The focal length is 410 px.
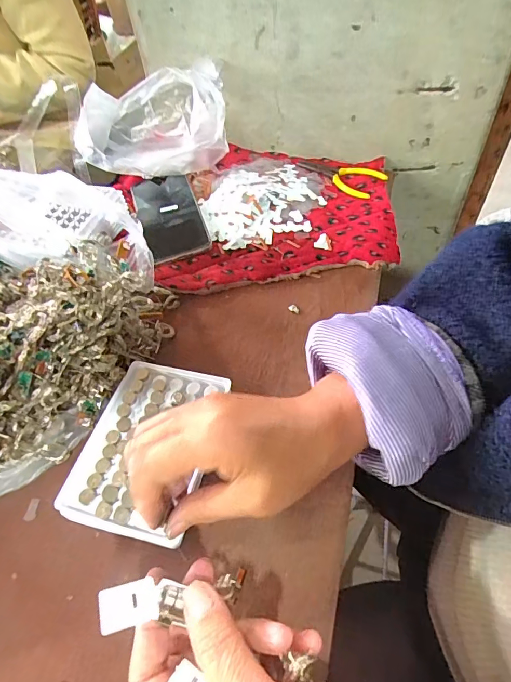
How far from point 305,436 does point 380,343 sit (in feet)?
0.262

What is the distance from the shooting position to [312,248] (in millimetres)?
474

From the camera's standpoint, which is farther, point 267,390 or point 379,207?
point 379,207

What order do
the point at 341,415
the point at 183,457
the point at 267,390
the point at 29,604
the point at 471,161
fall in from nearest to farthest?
the point at 183,457 → the point at 341,415 → the point at 29,604 → the point at 267,390 → the point at 471,161

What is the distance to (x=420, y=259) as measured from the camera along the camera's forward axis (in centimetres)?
67.1

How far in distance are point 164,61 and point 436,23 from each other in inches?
13.25

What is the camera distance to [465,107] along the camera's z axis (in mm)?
502

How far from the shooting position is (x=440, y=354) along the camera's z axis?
0.872 feet

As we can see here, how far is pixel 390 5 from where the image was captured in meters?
0.458

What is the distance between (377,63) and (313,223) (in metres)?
0.202

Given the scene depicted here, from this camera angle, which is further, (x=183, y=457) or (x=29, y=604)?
(x=29, y=604)

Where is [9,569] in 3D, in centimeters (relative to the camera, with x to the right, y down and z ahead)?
(-18.0, 16.7, 30.1)

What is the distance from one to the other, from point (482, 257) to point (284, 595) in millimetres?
266

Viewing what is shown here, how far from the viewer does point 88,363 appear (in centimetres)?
35.7

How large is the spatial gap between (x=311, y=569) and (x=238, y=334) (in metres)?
0.218

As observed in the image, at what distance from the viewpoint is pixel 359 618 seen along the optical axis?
0.462 meters

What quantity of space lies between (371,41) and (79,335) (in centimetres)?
46.4

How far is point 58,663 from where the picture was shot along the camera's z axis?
264 mm

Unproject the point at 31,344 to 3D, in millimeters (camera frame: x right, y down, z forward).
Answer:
(-180, 3, 330)

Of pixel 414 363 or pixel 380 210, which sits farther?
pixel 380 210

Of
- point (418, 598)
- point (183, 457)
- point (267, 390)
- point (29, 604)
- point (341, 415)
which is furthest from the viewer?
point (418, 598)

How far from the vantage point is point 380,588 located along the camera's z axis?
0.478 meters

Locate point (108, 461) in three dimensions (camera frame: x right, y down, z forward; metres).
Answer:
(-0.112, 0.091, 0.311)
